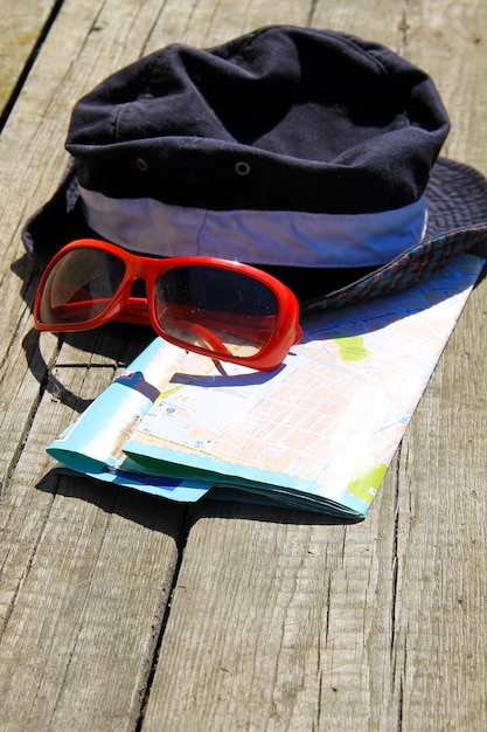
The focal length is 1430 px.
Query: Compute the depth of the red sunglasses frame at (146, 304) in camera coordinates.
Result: 0.737m
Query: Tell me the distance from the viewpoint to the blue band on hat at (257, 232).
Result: 0.746m
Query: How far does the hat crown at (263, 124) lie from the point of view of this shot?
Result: 0.808m
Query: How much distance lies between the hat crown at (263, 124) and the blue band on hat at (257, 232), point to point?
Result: 0.091m
